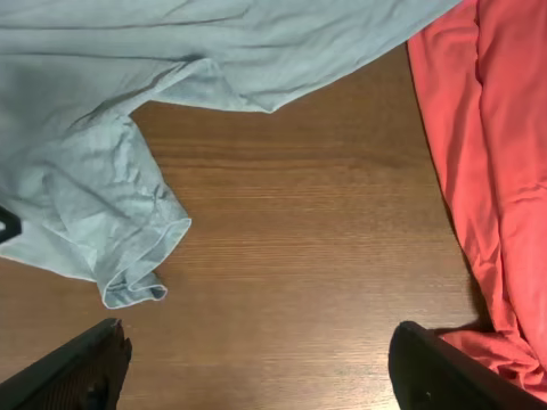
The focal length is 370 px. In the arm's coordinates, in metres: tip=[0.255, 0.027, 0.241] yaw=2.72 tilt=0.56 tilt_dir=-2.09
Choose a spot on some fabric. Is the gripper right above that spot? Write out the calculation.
Fabric: pixel (517, 62)
Where the gripper would land: (242, 276)
Error right in the image ≈ 0.271 m
Error up in the image ≈ 0.209 m
Image right, in the arm's axes = (cos(yaw), sin(yaw)) = (cos(2.72), sin(2.72)) = (-0.912, 0.409)
Image up, in the arm's axes = (-sin(yaw), cos(yaw)) = (-0.409, -0.912)
Move = error right × image right + error up × image up = 0.271 × (-0.912, 0.409) + 0.209 × (-0.409, -0.912) = (-0.333, -0.080) m
Target = tip + move = (0.255, 0.027) + (-0.333, -0.080) = (-0.078, -0.053) m
Length of the move = √((-0.333)² + (-0.080)²) = 0.342 m
Lined up (within 0.02 m)? 0.342 ≥ 0.02, so no
